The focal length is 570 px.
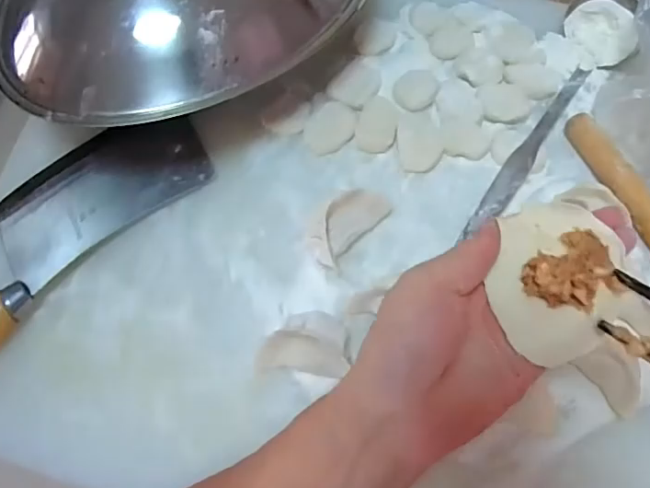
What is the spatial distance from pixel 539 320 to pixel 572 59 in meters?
0.285

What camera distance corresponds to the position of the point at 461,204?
1.214 ft

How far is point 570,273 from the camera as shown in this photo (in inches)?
9.13

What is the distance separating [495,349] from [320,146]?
0.210 m

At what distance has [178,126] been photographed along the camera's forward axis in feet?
1.354

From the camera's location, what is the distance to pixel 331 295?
352 mm

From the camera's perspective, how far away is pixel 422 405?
22.2cm

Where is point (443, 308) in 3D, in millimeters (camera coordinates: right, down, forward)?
(49, 27, 231)

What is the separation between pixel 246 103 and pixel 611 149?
268mm

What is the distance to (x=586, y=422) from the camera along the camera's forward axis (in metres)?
0.309

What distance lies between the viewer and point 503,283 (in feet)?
0.848

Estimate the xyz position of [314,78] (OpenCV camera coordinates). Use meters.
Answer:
(-0.014, -0.124, 0.421)

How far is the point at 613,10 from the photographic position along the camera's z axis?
416 mm

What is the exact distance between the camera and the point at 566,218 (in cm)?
26.0

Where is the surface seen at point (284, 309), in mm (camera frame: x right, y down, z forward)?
(-26, 39, 351)
